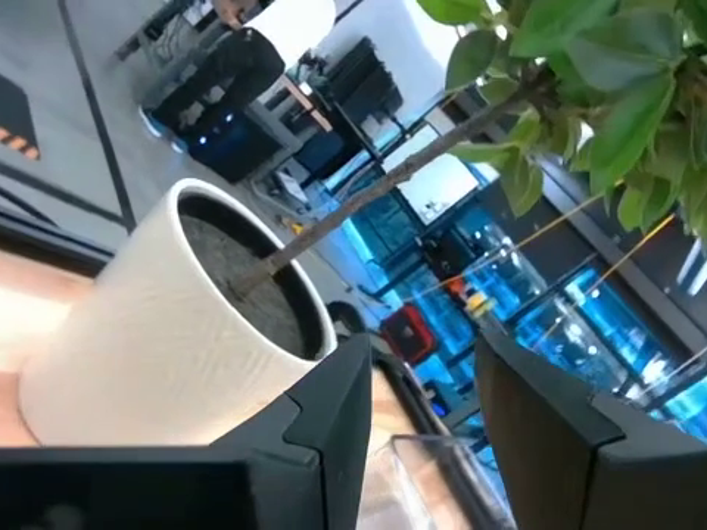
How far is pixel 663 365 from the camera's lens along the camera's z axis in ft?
10.629

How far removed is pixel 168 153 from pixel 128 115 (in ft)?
0.918

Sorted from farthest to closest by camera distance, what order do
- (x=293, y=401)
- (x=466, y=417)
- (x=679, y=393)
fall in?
(x=679, y=393) > (x=466, y=417) > (x=293, y=401)

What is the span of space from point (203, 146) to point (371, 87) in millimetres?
1111

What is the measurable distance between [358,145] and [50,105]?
178.1 cm

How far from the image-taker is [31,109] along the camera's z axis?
2.009m

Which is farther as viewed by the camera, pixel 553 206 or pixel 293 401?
pixel 553 206

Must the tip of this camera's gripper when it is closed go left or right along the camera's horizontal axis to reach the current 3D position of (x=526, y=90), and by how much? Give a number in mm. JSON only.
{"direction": "right", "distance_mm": 72}

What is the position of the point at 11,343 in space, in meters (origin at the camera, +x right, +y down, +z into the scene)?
(-0.201, 0.046, 0.288)

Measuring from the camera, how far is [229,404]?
24.8 cm

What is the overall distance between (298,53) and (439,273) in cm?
204.5

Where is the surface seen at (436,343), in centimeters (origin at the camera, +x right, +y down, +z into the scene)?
(64.8, 61.1, 365.6)

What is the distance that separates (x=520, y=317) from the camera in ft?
11.779

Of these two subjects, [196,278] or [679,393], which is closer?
[196,278]

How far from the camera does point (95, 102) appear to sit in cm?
247.7

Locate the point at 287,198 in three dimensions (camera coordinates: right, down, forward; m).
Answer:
(-0.532, -0.549, 3.973)

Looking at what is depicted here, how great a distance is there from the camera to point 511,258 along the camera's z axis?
146.26 inches

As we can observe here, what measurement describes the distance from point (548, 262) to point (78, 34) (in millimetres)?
3472

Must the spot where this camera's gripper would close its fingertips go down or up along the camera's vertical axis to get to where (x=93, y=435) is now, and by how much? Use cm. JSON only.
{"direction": "down", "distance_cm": 6.6}

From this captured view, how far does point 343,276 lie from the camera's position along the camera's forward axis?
4047mm

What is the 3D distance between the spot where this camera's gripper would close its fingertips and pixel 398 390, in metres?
0.746

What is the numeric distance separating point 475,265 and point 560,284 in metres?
0.662

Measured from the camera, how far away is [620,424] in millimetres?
61

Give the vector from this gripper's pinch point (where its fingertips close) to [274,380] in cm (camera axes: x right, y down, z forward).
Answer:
(-5.5, 3.8, 13.5)

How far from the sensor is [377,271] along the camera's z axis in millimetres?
4061

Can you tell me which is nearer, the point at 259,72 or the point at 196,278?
the point at 196,278

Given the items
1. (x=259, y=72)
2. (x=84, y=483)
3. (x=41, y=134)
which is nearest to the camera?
(x=84, y=483)
